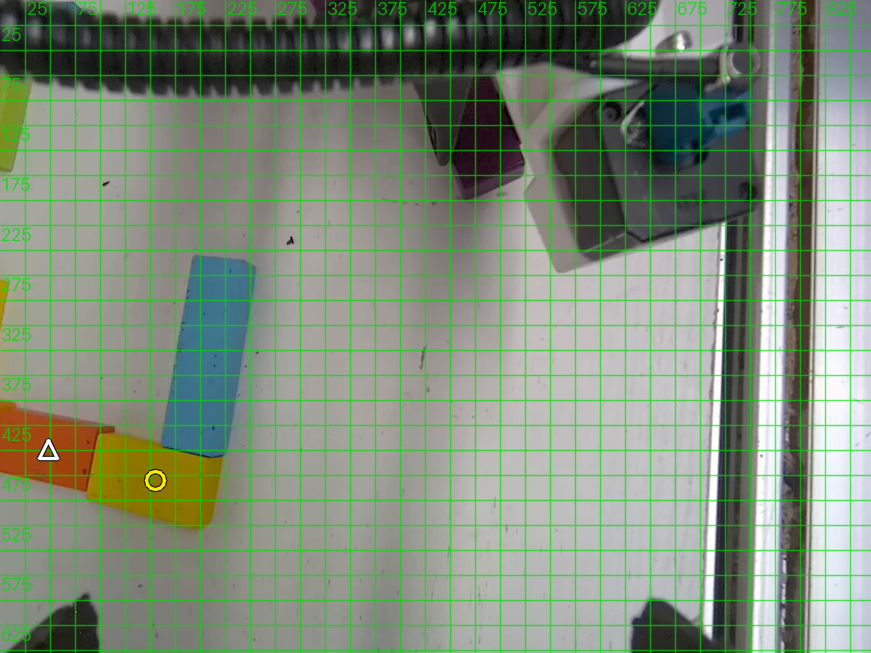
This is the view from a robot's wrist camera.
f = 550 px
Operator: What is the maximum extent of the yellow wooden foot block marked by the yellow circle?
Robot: 6.4 centimeters
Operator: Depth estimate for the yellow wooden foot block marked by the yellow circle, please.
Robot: 25.4 centimeters
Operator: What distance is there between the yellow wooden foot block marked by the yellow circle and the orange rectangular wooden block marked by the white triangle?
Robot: 6.2 centimeters
